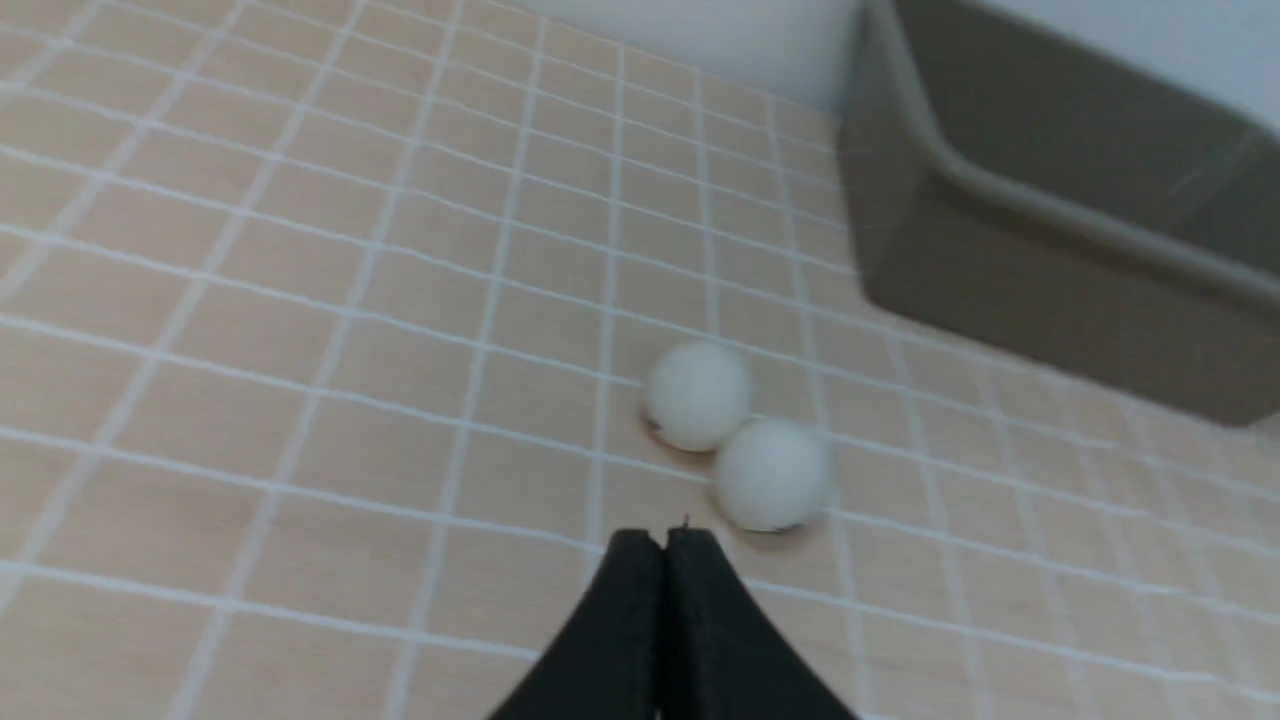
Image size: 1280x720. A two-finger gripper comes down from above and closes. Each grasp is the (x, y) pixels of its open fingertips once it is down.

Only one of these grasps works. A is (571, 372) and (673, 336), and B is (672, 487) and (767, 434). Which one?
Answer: B

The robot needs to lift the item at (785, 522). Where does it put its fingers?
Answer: [[633, 377], [817, 547]]

